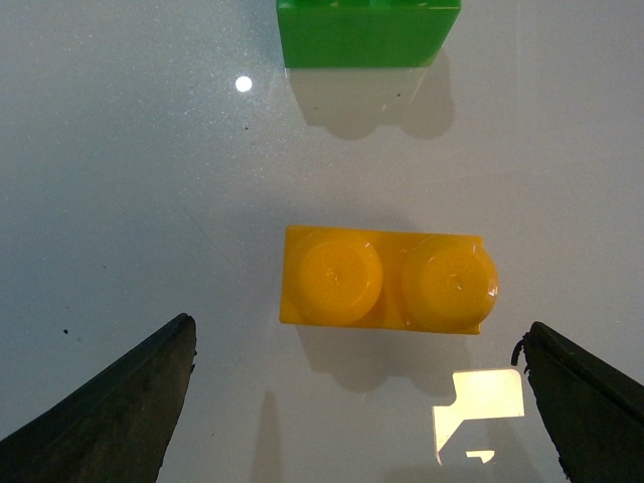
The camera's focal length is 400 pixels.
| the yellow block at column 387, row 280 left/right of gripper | Right |
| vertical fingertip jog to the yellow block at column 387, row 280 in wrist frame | 3 mm up |
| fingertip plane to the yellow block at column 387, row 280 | 18 mm |
